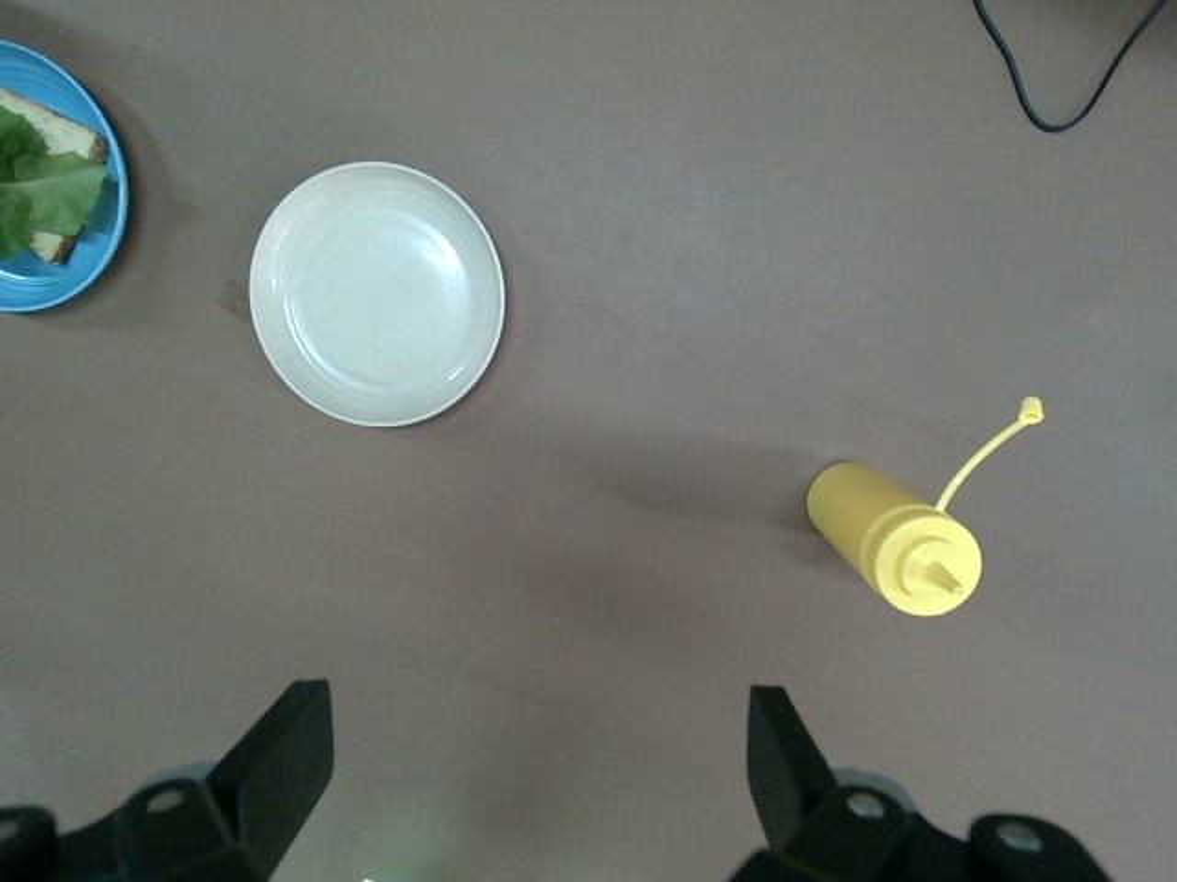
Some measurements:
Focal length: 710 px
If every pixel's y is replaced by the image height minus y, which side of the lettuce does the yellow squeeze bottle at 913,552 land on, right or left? Right.
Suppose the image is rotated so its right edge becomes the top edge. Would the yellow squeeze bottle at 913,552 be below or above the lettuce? Above.
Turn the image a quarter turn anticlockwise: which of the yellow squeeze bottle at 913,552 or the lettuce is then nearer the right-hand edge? The yellow squeeze bottle.
